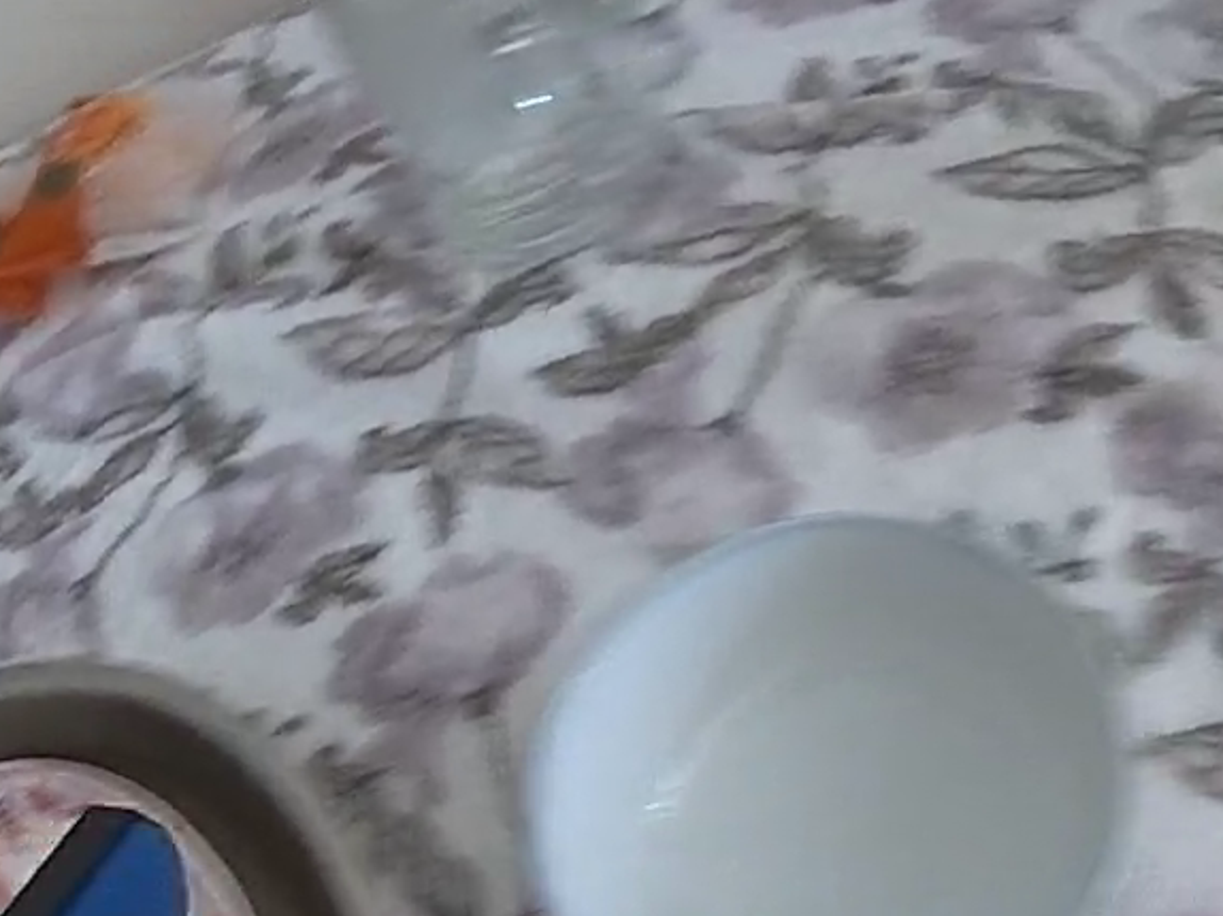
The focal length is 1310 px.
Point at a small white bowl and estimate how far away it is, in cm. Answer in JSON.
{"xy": [832, 776], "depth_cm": 26.9}
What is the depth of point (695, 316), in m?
0.375
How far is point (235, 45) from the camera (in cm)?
54.5
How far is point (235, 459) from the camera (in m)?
0.397
